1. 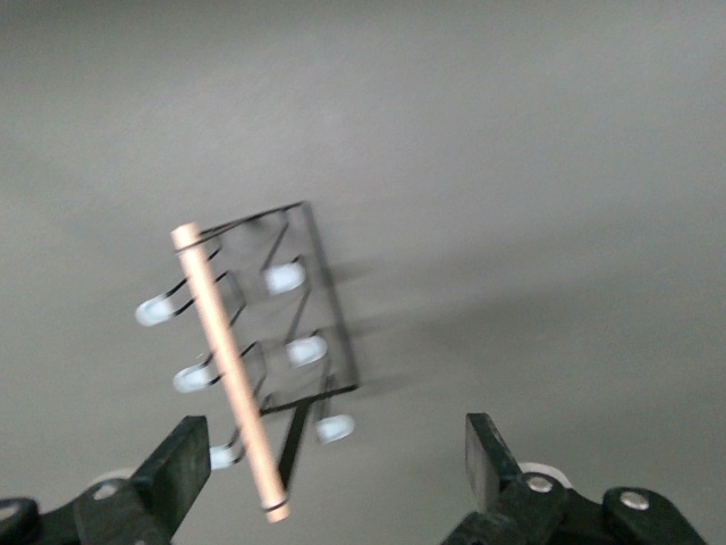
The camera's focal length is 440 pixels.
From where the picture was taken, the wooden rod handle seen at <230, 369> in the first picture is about 33.0cm away.
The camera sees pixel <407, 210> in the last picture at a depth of 47.6cm.
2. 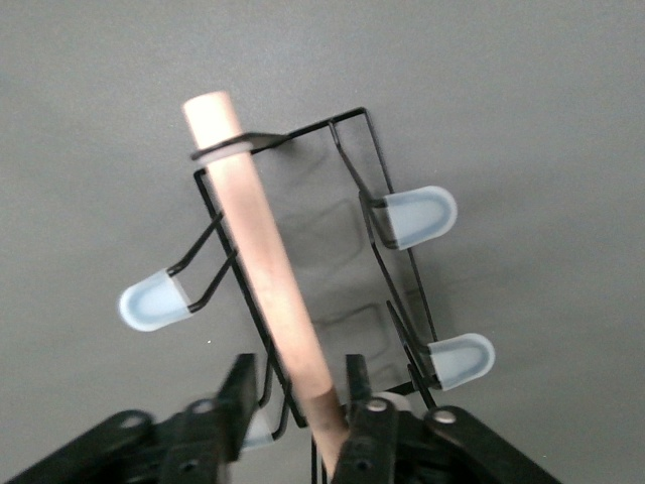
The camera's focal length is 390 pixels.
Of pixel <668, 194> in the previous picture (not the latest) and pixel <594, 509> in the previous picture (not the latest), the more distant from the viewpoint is pixel <668, 194> in the previous picture (not the latest).
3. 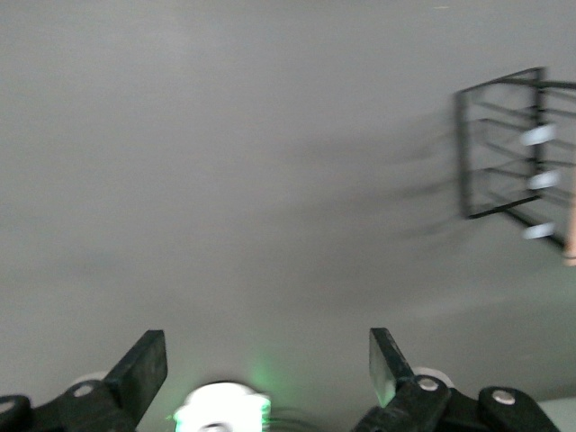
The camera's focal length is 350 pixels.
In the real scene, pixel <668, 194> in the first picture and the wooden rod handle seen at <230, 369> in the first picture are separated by 48.2cm, point to point.
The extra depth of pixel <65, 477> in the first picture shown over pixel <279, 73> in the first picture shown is 9.2cm.
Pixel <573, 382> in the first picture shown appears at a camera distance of 52.0cm.
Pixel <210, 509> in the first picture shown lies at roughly 55.1cm from the camera.
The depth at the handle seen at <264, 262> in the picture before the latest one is 12.1cm.
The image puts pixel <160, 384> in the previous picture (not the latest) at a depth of 31.9cm.
